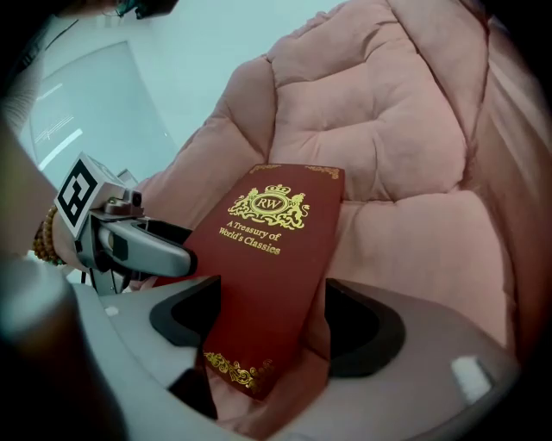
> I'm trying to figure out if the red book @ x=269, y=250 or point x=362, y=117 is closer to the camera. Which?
The red book @ x=269, y=250
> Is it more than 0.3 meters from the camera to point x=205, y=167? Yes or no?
No
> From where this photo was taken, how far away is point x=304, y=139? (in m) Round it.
About 0.24 meters
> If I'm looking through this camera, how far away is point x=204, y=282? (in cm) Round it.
About 6 centimeters
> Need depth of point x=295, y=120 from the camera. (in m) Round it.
About 0.25 meters
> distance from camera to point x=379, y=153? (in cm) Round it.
About 15 centimeters
